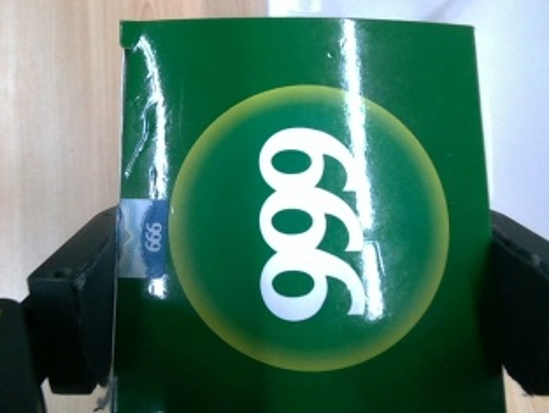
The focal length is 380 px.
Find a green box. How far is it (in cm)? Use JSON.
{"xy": [307, 294], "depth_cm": 7.7}
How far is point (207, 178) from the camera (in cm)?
7.8
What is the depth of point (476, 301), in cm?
7.8
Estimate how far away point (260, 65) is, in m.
0.080
